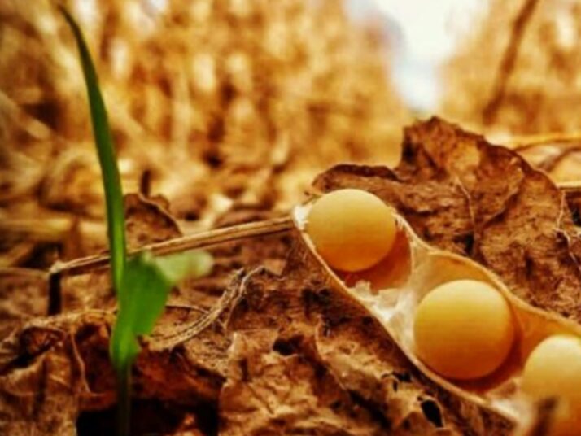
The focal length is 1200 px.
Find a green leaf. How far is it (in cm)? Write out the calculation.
Location: (103, 159)
Endpoints: (61, 6), (118, 291)
Span in pixels = √((118 - 61)² + (291 - 6)²) = 291 px
True span ≈ 2.0 cm
Distance = focal length · true span / span in pixels = 1200 · 2.0 / 291 = 8.2 cm
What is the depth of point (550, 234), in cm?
9.4
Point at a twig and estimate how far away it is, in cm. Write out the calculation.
Location: (164, 250)
Endpoints: (49, 281), (289, 219)
Span in pixels = √((289 - 49)² + (281 - 219)²) = 248 px
True span ≈ 2.1 cm
Distance = focal length · true span / span in pixels = 1200 · 2.1 / 248 = 10.2 cm
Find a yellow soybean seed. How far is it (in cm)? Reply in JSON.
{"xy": [463, 329], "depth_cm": 7.9}
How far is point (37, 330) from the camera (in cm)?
8.7
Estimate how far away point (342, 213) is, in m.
0.088
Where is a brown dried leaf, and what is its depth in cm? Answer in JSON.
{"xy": [498, 223], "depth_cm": 9.8}
